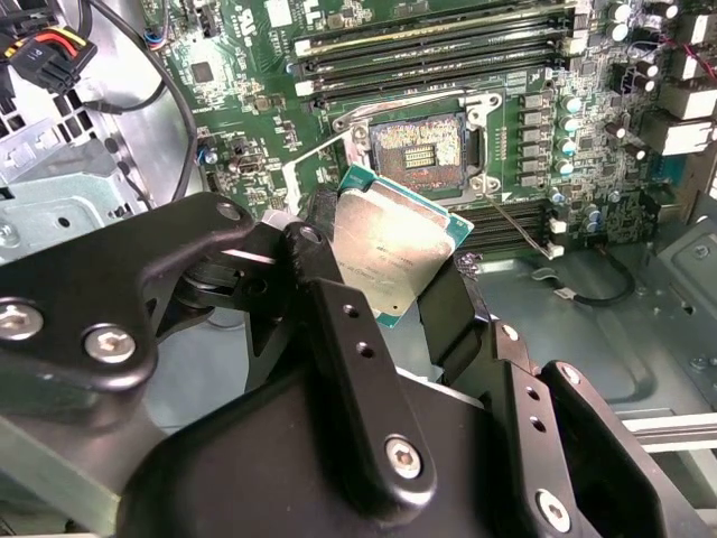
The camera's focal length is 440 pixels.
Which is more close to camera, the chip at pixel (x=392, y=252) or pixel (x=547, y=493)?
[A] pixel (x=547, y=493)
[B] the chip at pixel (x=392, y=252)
[A] pixel (x=547, y=493)
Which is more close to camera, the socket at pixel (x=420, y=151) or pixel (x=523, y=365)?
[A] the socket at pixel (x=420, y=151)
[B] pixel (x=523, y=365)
[B] pixel (x=523, y=365)
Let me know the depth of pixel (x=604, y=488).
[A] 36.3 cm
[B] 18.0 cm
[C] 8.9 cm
[C] 8.9 cm
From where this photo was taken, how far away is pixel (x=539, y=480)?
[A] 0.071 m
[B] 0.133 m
[A] 0.071 m
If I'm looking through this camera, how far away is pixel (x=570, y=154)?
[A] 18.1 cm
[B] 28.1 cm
[B] 28.1 cm
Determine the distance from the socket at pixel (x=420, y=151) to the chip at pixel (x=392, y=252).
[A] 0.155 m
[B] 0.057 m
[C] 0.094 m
[A] 0.155 m
